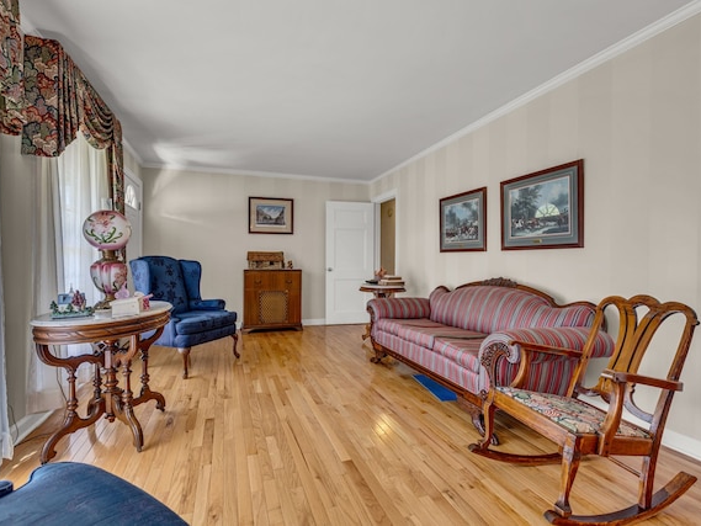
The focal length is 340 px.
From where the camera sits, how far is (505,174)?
3.20 metres

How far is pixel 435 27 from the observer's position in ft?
6.87

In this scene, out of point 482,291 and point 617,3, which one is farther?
point 482,291

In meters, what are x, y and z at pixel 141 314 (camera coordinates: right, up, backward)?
(-1.17, -0.29, -1.87)

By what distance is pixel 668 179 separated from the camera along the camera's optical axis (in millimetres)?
2098

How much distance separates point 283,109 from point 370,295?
3.55m

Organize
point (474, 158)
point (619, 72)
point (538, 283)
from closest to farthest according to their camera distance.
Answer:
point (619, 72)
point (538, 283)
point (474, 158)

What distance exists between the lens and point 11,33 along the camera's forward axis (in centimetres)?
162

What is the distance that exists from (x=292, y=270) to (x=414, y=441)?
11.6 feet

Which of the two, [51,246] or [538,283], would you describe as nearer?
[51,246]

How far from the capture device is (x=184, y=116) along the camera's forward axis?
3312 millimetres

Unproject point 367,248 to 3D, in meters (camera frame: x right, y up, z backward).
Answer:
(0.29, 0.25, -5.90)

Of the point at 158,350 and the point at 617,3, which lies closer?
the point at 617,3

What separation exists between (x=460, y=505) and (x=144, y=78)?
3451 millimetres

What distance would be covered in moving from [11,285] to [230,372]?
1780 millimetres

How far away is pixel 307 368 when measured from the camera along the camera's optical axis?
335 cm

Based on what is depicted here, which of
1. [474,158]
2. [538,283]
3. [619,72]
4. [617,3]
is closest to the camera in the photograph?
[617,3]

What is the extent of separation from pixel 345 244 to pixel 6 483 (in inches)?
201

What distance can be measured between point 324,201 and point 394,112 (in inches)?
106

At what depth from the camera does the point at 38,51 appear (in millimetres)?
2067

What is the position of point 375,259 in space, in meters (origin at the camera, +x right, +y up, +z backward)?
(0.42, 0.06, -5.95)

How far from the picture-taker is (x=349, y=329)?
5372 mm

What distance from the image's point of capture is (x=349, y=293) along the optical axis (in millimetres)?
5833
